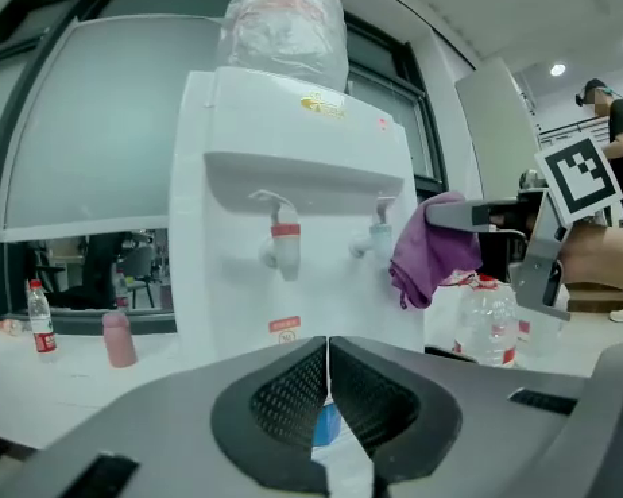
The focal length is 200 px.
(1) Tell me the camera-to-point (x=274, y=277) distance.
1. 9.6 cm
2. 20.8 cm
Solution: 2.
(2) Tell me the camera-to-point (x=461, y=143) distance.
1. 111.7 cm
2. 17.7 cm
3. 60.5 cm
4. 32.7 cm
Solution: 1.
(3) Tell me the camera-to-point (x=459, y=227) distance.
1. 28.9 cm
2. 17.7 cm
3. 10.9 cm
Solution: 2.
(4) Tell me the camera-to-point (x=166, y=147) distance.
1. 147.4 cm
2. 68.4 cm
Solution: 2.
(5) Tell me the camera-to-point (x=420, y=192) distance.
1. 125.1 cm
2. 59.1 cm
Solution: 1.
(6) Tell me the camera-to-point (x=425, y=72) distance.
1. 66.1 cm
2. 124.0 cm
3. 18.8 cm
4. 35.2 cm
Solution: 2.
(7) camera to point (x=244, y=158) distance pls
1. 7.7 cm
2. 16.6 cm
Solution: 2.
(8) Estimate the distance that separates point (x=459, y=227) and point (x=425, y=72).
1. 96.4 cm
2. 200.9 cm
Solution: 2.
